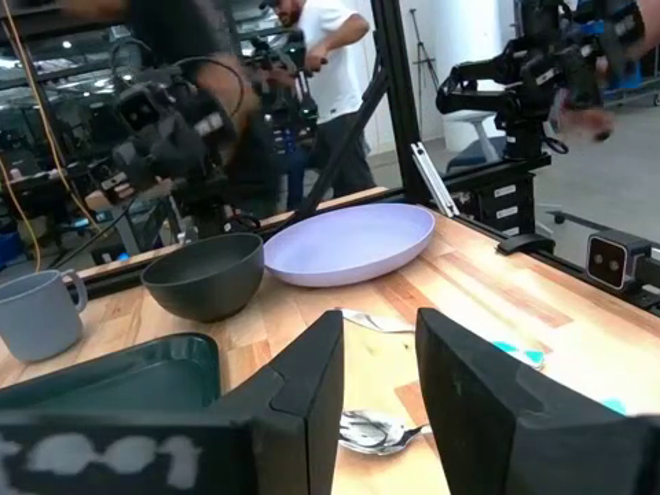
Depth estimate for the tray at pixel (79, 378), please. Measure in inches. 18.2 inches
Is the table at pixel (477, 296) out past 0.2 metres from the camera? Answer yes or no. yes
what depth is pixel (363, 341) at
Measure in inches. 16.8 inches
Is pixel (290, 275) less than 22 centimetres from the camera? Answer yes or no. no
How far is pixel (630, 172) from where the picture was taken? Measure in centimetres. 293.9 centimetres
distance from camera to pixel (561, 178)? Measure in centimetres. 313.5 centimetres
